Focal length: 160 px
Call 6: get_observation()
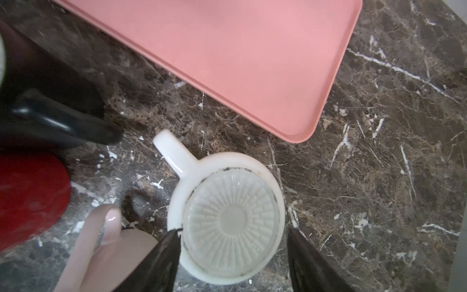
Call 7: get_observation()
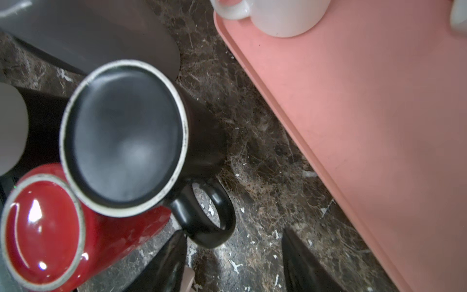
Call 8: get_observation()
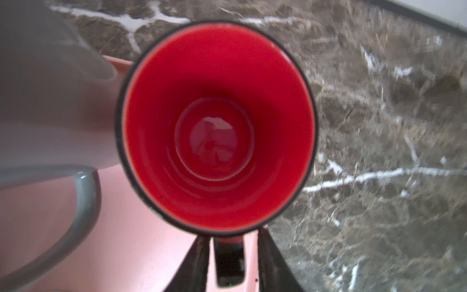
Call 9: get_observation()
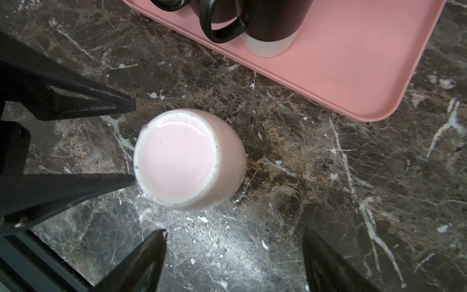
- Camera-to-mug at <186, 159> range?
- about 94mm
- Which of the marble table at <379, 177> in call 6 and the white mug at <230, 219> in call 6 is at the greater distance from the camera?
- the marble table
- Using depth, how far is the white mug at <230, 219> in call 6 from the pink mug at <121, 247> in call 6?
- about 118mm
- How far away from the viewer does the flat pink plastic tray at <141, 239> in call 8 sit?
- about 142mm
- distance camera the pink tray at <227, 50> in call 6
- about 214mm
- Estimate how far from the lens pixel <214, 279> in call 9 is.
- about 180mm
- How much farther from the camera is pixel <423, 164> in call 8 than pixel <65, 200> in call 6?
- 32mm
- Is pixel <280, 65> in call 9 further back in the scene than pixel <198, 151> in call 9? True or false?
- true
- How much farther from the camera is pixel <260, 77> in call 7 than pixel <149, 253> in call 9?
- 90mm
